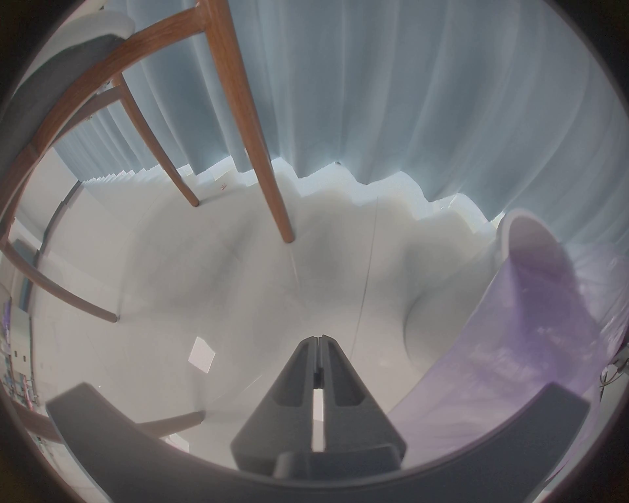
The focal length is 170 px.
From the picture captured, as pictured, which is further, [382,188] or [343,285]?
[382,188]

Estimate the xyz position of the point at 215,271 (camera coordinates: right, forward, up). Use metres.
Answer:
(-0.227, 0.355, -0.045)

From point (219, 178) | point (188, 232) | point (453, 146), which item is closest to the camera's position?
point (453, 146)

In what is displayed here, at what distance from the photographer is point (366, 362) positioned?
0.259m

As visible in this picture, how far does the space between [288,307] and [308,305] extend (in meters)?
0.039

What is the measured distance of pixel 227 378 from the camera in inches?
9.81

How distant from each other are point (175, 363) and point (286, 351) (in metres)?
0.253

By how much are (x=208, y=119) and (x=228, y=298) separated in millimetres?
515

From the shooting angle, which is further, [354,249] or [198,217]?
[198,217]

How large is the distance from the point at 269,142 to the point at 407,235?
0.458 meters

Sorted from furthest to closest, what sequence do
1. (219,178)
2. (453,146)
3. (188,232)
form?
(219,178)
(188,232)
(453,146)

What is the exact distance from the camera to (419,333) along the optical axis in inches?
10.80

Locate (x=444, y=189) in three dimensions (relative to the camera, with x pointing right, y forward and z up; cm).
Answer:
(32.8, 34.4, 15.6)

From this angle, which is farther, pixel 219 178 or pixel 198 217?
pixel 219 178

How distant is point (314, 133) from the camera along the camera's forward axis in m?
0.349

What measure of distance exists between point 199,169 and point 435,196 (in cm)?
73.4

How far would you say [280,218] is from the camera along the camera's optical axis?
1.000ft

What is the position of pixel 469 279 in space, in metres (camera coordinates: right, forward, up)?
(0.381, 0.320, -0.068)

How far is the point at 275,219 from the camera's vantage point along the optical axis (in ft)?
0.998

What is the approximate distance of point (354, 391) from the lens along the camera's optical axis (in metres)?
0.049

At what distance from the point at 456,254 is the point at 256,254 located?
48.7 centimetres

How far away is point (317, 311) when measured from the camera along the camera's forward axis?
1.008 feet

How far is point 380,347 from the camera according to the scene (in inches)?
10.61
